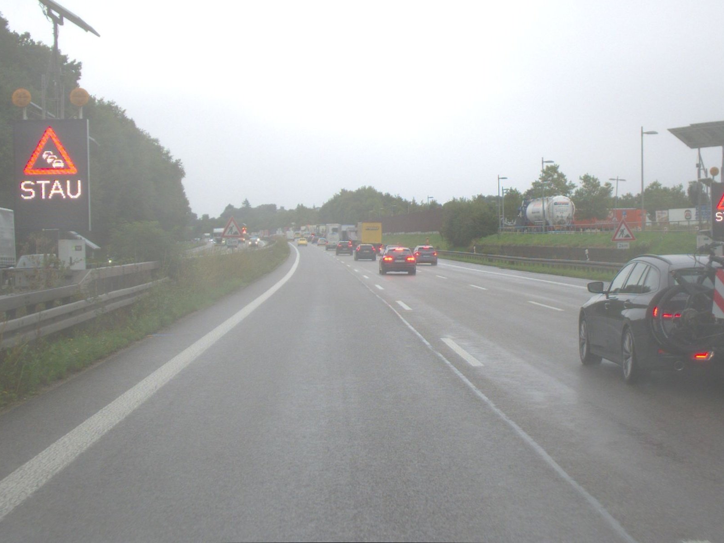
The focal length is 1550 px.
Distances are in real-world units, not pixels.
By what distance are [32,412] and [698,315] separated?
6435 mm

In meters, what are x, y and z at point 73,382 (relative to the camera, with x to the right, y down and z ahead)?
(-3.26, 1.24, 17.52)

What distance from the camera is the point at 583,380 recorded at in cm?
1824

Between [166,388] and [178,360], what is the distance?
405 centimetres

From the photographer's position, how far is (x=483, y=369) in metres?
19.8

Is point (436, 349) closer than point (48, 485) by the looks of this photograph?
No

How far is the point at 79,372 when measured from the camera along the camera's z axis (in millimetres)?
17784

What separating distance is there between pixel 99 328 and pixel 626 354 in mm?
8090

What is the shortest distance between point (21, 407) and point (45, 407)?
29 centimetres

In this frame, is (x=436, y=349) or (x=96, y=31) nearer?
(x=436, y=349)

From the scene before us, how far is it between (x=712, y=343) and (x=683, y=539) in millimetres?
6939

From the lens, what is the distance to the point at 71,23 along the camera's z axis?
96.0ft

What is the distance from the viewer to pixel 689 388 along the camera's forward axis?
50.3 ft

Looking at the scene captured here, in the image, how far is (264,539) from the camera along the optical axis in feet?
27.0

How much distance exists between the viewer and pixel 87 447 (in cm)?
1203

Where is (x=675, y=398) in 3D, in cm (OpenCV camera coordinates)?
(308, 124, 1527)

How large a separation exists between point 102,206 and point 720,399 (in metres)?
16.1

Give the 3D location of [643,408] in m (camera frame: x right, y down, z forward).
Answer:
(2.78, 1.35, 15.38)

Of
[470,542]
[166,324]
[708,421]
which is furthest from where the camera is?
[166,324]

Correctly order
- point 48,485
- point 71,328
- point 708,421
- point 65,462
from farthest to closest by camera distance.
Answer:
point 71,328 → point 708,421 → point 65,462 → point 48,485

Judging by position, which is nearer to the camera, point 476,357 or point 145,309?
point 476,357

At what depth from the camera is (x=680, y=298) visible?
14.8 meters

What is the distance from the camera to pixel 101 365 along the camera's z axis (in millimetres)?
19480
